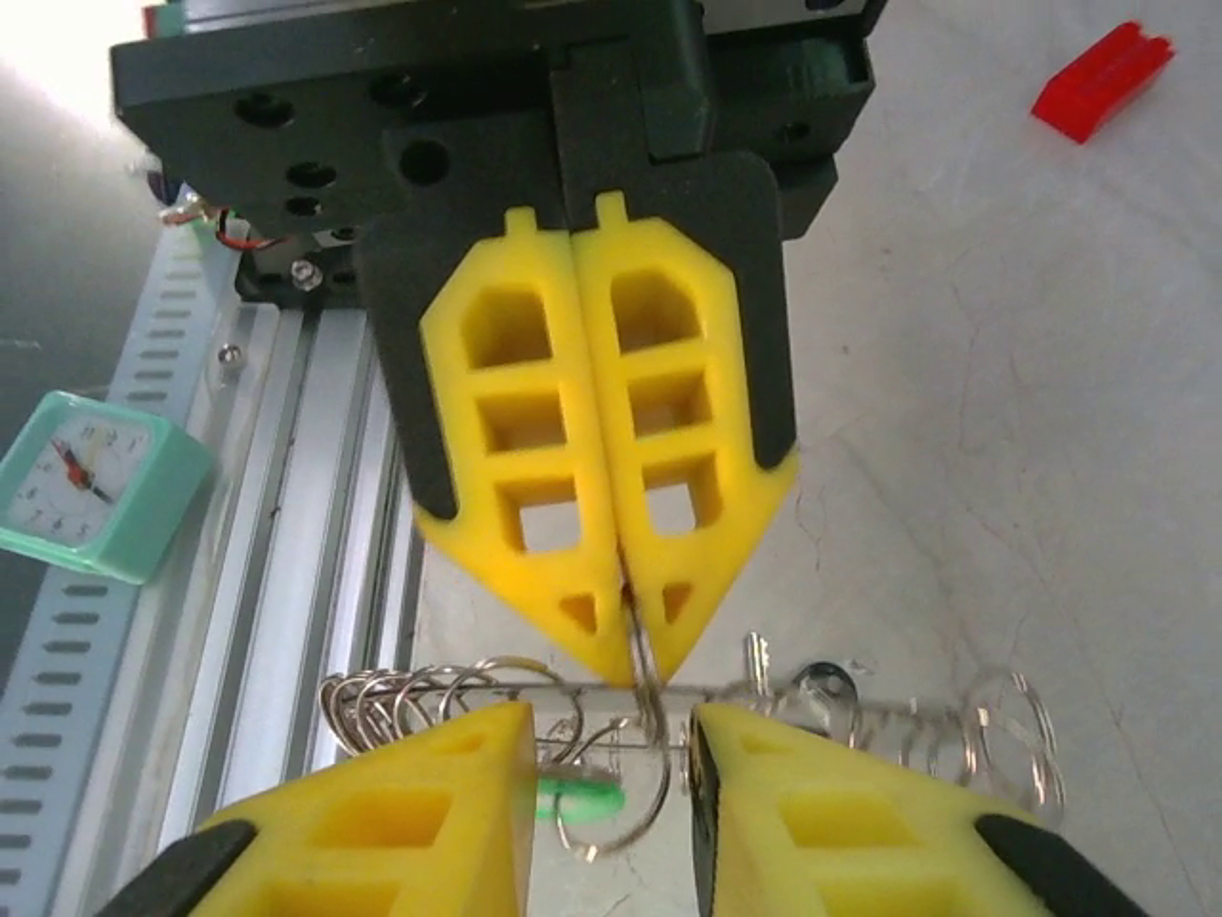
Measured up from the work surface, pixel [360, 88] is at 0.220 m.
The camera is 0.282 m above the work surface.
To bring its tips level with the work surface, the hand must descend 0.183 m.
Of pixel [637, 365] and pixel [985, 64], pixel [637, 365] is higher.
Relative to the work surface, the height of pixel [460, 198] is 0.211 m.
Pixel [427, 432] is 0.198 m above the work surface.
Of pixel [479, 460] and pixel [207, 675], pixel [479, 460] is higher.
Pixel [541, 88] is 0.216 m above the work surface.
